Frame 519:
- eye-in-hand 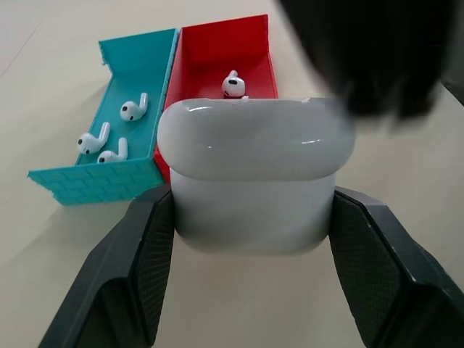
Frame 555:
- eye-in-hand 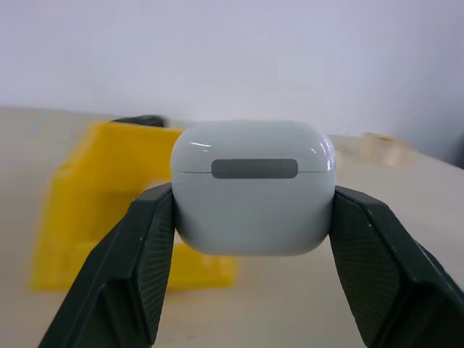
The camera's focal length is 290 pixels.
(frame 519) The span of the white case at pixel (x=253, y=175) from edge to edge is 0.049 m.
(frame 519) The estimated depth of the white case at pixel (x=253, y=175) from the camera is 0.077 m.
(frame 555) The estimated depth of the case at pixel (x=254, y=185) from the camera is 0.086 m.
